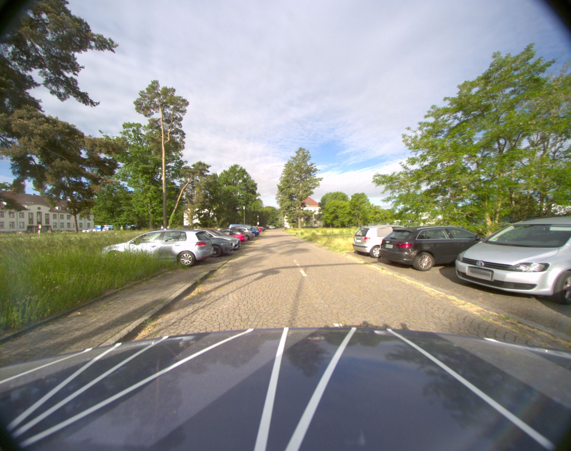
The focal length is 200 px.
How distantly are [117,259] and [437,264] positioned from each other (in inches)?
389

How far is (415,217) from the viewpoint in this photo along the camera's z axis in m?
11.2

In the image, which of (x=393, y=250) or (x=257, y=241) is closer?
(x=393, y=250)

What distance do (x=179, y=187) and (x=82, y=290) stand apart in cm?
6192

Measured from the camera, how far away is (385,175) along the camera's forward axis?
1325cm

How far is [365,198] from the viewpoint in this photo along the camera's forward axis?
61019mm

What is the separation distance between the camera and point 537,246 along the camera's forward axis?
5.07m

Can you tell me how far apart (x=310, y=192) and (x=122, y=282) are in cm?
6727

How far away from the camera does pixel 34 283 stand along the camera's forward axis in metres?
3.42

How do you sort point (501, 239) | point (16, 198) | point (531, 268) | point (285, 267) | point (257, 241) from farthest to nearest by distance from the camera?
1. point (257, 241)
2. point (16, 198)
3. point (285, 267)
4. point (501, 239)
5. point (531, 268)

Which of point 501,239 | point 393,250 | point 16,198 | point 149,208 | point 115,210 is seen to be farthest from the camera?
point 115,210

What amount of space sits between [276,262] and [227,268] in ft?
6.97

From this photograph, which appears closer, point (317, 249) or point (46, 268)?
point (46, 268)

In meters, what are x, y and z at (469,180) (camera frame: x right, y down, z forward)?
(8.70, -2.23, 9.51)

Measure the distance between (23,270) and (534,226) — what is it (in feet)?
36.3

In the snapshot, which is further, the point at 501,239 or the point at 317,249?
the point at 317,249

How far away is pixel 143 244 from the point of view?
20.9 feet

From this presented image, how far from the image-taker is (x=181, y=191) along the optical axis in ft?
170

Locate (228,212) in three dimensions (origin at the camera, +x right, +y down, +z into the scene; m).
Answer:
(-20.09, -5.25, 68.91)

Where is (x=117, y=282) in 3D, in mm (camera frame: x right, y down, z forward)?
(-4037, 1306, 4774)

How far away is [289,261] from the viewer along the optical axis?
9.13 meters

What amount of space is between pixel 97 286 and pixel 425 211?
1369cm

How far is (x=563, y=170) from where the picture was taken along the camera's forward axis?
8252 millimetres
